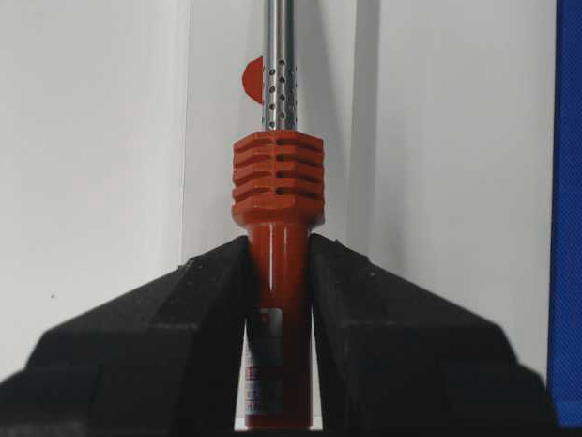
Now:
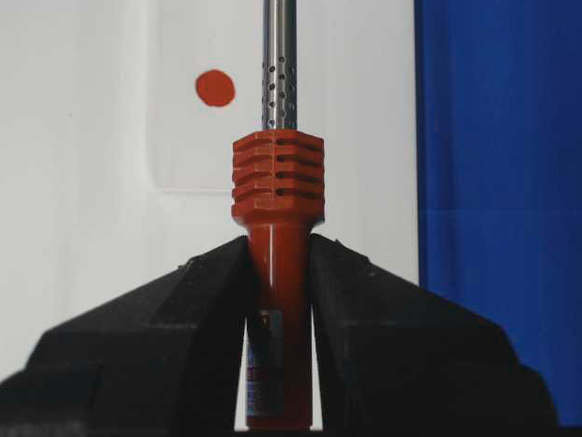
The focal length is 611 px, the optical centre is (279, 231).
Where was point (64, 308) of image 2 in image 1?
out of view
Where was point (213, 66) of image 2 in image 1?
hidden
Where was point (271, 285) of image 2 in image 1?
moved
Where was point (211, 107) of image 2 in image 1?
hidden
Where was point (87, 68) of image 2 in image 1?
[63, 211]
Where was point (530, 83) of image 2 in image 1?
out of view
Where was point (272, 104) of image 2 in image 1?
moved
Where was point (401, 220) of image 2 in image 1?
hidden
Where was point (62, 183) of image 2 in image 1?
hidden
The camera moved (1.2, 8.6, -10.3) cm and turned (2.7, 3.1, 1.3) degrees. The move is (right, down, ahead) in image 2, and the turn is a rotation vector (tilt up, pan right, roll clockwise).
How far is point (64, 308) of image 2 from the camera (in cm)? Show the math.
Same point in image 1: out of view, so can't triangulate
Estimated depth ≈ 29.5 cm
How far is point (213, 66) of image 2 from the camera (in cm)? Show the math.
Same point in image 1: hidden, so can't triangulate
Estimated depth ≈ 31.2 cm
